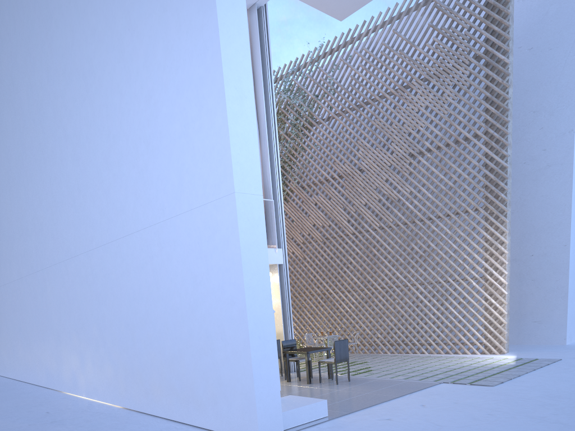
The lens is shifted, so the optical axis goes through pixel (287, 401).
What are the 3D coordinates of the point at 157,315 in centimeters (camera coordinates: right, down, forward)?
(-94, -62, 333)

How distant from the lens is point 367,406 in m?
3.40

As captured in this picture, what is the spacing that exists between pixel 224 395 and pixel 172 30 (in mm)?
2054

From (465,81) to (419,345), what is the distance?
298cm

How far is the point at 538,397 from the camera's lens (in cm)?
328

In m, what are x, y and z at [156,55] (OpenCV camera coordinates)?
(-0.77, -2.03, 2.71)

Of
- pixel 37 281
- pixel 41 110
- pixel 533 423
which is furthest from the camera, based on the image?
pixel 37 281

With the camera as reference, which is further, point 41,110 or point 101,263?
point 41,110

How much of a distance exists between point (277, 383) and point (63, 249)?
3.05m

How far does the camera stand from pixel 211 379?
9.72 feet

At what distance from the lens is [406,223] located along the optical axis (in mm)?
5993

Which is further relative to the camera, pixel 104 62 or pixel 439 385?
pixel 439 385

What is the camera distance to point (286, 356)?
468 centimetres

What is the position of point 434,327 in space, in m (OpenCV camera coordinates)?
(1.88, -0.95, 5.93)

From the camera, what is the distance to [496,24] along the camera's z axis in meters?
4.86

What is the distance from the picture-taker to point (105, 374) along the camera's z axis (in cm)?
430

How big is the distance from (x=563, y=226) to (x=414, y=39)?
283 cm

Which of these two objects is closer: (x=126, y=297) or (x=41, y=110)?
(x=126, y=297)

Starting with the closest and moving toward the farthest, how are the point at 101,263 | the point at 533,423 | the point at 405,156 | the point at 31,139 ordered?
the point at 533,423 → the point at 101,263 → the point at 31,139 → the point at 405,156

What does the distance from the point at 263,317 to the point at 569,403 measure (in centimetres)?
208

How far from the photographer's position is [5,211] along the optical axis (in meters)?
5.69

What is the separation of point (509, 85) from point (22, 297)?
6131 mm

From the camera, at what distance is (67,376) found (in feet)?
17.0
